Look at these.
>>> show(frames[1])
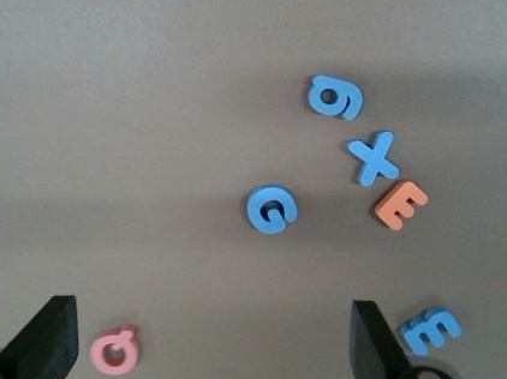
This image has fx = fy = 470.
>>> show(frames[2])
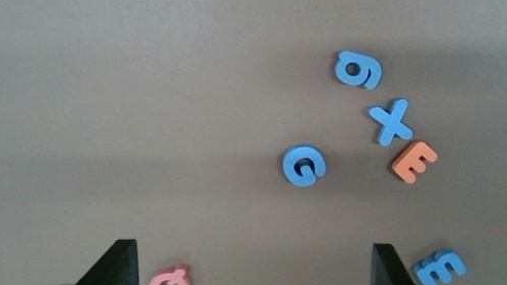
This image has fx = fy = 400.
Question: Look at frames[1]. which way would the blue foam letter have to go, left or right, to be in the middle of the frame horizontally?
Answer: left

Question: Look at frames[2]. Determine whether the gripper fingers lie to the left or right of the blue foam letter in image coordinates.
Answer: left

